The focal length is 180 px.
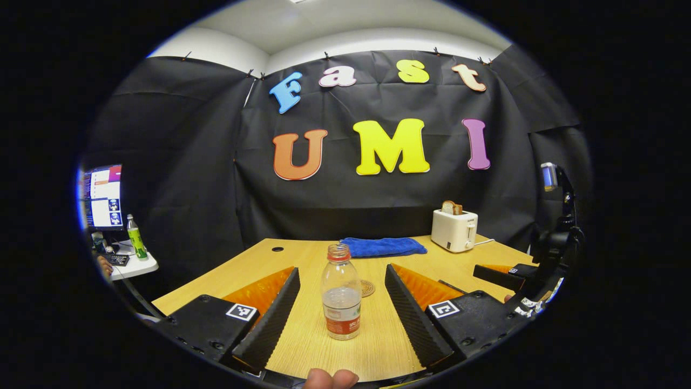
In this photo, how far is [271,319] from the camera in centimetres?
6.7

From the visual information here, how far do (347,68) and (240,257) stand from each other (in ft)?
4.03

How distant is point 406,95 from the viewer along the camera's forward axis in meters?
0.69

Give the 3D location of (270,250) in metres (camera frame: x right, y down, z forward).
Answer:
(-0.293, 0.234, 0.610)

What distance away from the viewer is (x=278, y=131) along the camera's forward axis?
828mm

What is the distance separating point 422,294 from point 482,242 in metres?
0.70

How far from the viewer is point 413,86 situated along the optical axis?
0.67m

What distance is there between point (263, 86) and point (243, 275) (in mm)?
1281

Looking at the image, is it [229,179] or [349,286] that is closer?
[349,286]

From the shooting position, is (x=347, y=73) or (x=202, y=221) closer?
(x=202, y=221)

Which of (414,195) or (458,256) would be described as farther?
(414,195)

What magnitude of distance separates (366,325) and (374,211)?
1.767ft

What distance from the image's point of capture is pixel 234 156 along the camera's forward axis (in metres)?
0.82

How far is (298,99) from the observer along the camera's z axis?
2.720 feet

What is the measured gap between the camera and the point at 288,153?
806mm

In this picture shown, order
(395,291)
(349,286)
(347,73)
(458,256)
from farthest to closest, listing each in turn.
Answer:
(347,73), (458,256), (349,286), (395,291)

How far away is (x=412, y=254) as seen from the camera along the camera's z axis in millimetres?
546

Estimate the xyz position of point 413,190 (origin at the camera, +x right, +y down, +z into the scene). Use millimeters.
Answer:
(299, -38, 702)

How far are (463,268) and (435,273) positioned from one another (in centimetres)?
10.1

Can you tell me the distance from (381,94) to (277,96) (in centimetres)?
65.1

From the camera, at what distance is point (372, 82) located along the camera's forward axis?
72.8cm

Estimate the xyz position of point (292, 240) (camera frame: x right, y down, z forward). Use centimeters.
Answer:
(-24.2, 22.1, 75.5)

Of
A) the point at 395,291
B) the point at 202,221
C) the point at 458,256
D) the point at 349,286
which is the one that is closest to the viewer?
the point at 395,291
